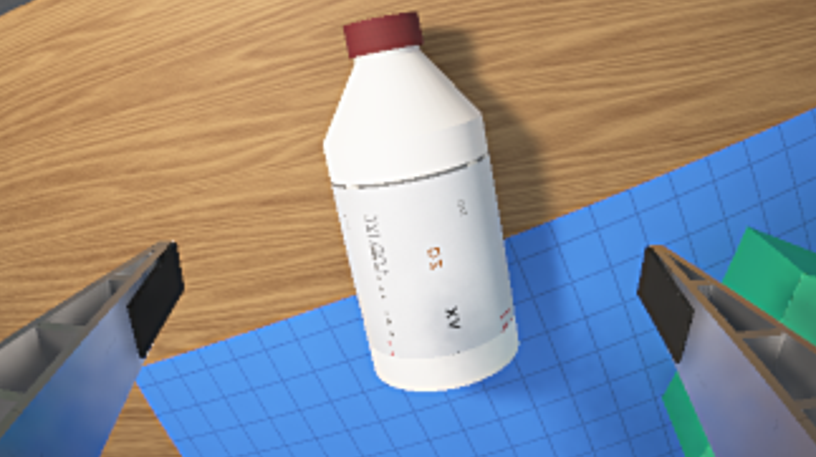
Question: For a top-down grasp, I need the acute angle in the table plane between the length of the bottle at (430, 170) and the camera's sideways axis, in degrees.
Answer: 79

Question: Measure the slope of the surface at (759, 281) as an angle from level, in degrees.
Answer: 90

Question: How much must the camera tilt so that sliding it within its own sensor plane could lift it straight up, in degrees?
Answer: 71

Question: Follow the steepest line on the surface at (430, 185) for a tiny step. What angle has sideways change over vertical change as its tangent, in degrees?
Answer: 69

